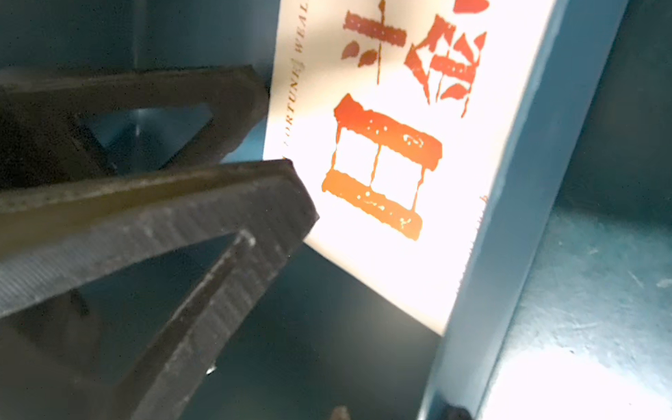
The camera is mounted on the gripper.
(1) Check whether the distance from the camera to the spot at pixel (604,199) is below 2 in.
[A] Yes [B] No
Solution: [B] No
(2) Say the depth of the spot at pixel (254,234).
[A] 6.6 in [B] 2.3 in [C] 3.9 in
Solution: [C] 3.9 in
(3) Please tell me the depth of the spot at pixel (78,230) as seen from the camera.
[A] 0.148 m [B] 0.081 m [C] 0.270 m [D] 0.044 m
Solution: [B] 0.081 m
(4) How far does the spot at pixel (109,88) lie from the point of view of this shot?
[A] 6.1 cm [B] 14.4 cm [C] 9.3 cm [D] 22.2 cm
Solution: [B] 14.4 cm
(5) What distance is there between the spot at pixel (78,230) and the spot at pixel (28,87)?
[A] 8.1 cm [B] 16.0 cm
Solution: [A] 8.1 cm
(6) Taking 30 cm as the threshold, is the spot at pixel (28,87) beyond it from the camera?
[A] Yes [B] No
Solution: [B] No
